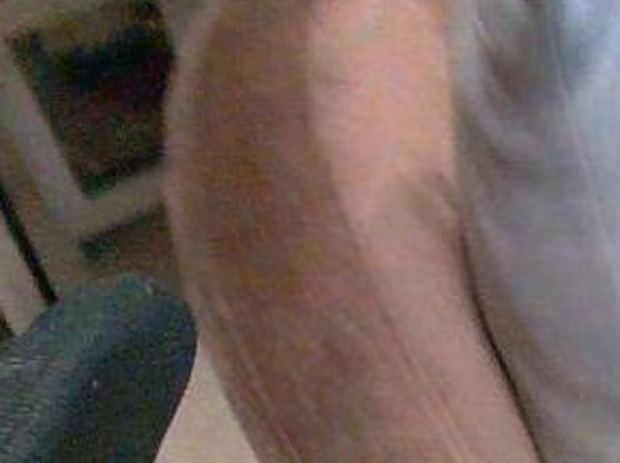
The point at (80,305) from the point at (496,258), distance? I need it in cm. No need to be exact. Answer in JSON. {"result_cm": 31}
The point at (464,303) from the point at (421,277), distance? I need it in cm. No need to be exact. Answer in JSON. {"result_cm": 3}
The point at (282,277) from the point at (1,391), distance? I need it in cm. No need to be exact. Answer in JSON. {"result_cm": 34}
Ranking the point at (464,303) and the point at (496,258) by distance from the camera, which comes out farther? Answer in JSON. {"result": "point at (464,303)"}
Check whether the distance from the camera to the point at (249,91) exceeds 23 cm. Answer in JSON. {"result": true}
